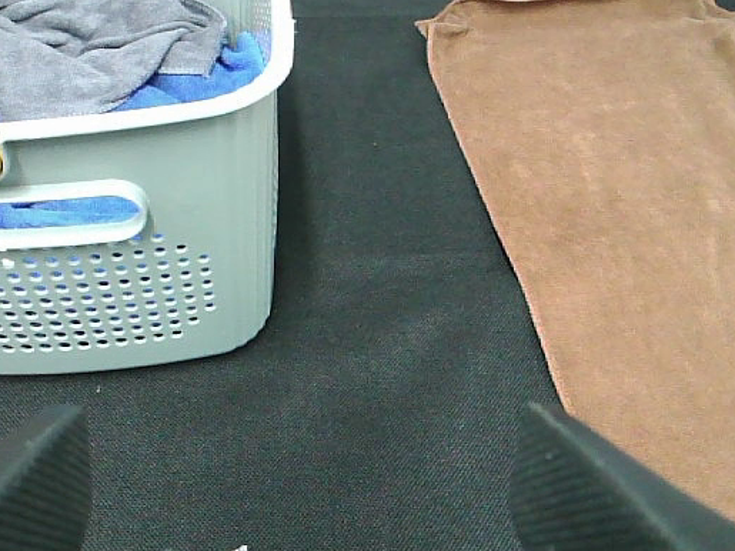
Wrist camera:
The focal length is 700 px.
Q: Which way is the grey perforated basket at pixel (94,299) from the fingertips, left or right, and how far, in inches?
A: 4.1 inches to the left, more or less.
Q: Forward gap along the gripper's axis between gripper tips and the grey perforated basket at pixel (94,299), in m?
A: 0.236 metres.
